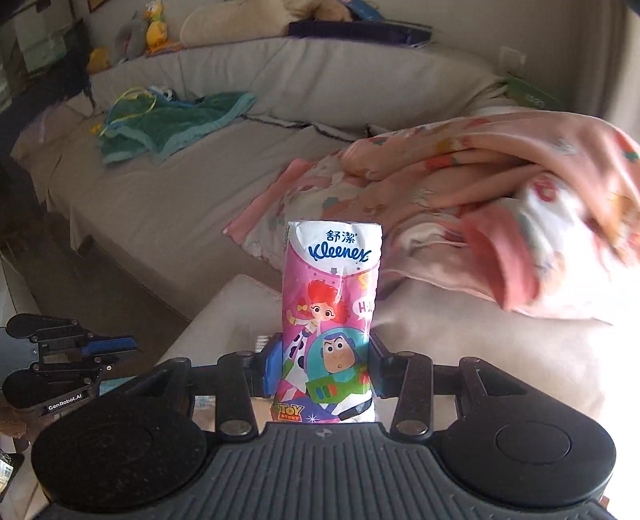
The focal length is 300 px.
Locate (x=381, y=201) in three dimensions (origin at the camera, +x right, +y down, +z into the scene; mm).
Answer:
(71, -83, 357)

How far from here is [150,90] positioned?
0.88 metres

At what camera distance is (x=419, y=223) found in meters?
0.25

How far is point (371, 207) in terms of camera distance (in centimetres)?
36.8

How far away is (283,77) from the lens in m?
0.75

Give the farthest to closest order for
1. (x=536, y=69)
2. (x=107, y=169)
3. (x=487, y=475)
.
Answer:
(x=107, y=169), (x=536, y=69), (x=487, y=475)

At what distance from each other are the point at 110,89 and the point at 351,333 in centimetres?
193.6

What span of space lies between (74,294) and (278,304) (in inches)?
47.98

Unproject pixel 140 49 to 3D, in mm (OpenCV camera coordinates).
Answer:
(-931, -1118, 983)

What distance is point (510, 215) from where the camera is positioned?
181mm

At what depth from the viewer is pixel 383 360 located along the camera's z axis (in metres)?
0.10

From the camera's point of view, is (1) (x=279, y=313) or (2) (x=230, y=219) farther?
(2) (x=230, y=219)

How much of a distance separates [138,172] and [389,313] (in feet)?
2.77

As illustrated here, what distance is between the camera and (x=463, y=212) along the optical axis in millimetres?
241

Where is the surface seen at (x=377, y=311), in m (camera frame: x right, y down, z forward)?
(0.047, 0.037, 0.260)

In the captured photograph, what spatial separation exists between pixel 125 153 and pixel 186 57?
0.45 m

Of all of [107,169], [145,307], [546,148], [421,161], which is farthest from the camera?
[145,307]

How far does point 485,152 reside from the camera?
0.23 meters

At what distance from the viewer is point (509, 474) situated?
38mm

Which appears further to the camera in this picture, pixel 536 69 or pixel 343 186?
pixel 536 69

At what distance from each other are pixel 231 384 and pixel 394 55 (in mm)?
778

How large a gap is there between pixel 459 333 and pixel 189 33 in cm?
118.9

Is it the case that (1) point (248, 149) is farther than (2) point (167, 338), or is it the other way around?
(2) point (167, 338)
